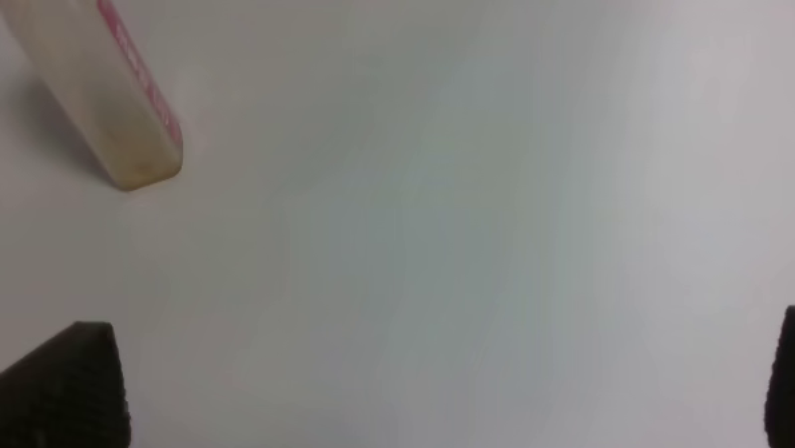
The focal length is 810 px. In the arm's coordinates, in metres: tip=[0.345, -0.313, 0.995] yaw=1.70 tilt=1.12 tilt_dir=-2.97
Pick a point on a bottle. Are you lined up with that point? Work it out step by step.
Bottle: at (94, 54)
Spot straight below the gripper: below the image
Error right in the image ≈ -0.154 m
Error up in the image ≈ 0.230 m
Image right, in the arm's axes = (cos(yaw), sin(yaw)) = (cos(1.70), sin(1.70)) = (-0.129, 0.992)
Image up, in the arm's axes = (-sin(yaw), cos(yaw)) = (-0.992, -0.129)
Move = error right × image right + error up × image up = -0.154 × (-0.129, 0.992) + 0.230 × (-0.992, -0.129) = (-0.208, -0.182) m
Goal = tip + move = (0.345, -0.313) + (-0.208, -0.182) = (0.137, -0.495) m
Distance to move = √((-0.208)² + (-0.182)²) = 0.276 m
Lined up (within 0.02 m)? 0.276 ≥ 0.02, so no
